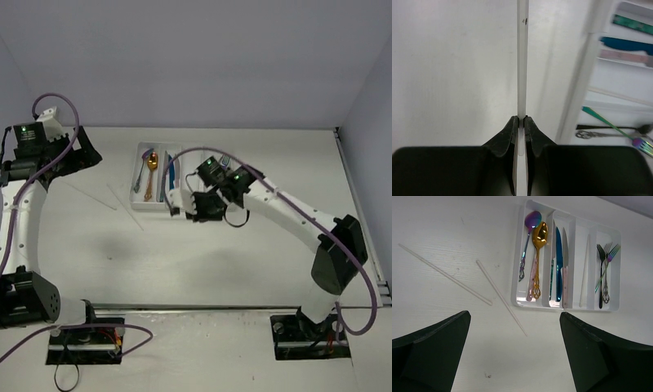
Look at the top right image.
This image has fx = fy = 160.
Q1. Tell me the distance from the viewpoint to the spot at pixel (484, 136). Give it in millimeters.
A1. 296

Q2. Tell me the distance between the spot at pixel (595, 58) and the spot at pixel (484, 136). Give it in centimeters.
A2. 23.9

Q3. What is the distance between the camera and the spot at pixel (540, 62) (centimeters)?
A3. 26.7

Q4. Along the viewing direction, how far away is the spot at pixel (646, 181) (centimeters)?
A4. 2.9

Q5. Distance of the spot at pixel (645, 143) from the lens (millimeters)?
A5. 338

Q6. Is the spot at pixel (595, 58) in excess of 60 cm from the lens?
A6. nope

